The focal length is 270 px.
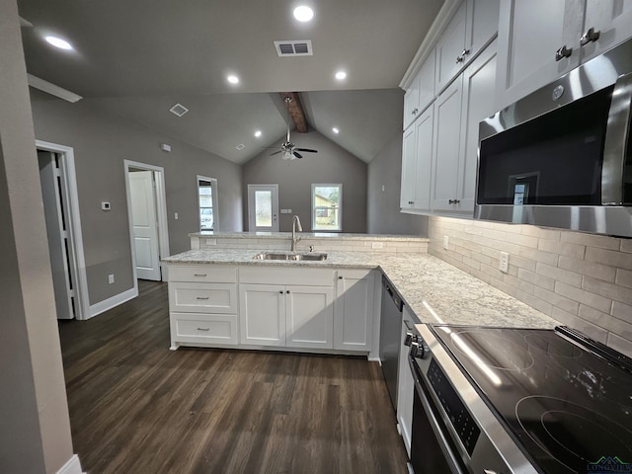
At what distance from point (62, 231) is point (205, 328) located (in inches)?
85.7

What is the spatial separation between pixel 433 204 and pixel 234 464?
1.89 metres

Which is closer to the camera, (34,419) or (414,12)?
(34,419)

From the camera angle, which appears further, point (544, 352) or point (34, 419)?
point (34, 419)

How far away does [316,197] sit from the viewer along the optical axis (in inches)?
327

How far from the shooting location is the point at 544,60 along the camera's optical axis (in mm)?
815

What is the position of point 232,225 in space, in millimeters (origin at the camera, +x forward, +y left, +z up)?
(7766, 2382, 324)

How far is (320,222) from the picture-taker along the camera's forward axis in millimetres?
8344

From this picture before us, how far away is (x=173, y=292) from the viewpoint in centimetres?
245

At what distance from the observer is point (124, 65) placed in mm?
2244

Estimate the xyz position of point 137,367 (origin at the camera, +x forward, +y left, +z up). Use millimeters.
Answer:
(2295, 1504, -1104)

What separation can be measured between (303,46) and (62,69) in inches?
83.0

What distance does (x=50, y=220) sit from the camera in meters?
3.05

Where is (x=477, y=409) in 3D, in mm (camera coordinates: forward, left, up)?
(685, -407, -434)

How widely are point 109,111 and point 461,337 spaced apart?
457 centimetres

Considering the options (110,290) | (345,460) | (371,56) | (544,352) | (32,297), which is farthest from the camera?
(110,290)

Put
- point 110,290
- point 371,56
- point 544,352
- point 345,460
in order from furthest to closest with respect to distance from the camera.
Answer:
point 110,290 > point 371,56 > point 345,460 > point 544,352

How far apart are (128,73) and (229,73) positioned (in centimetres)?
88

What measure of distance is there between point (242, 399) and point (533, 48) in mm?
2385

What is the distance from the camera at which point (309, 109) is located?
6090 millimetres

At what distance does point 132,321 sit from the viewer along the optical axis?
319 cm

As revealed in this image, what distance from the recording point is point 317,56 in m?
2.09
